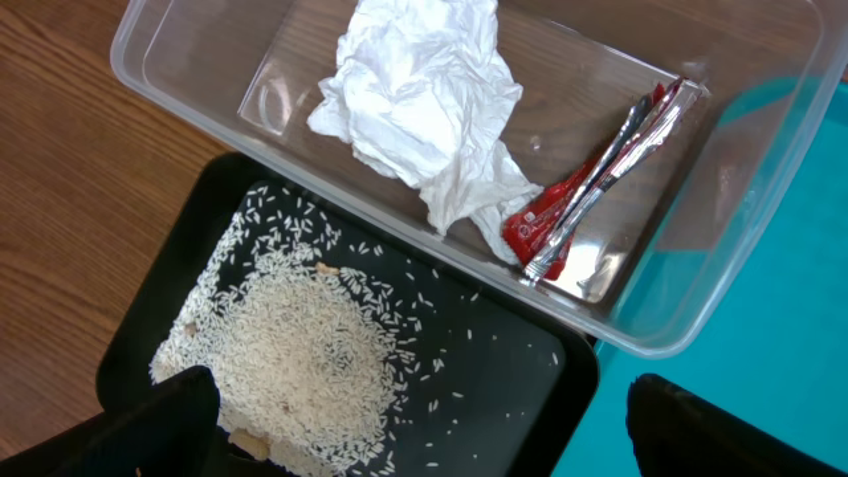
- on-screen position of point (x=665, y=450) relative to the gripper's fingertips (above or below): Below
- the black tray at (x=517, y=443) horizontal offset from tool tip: Right: 2.4 inches
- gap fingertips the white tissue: 8.4 inches
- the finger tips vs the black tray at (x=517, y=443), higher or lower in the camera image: Higher
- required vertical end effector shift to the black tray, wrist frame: Down: 6.6 inches
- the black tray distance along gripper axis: 4.7 inches
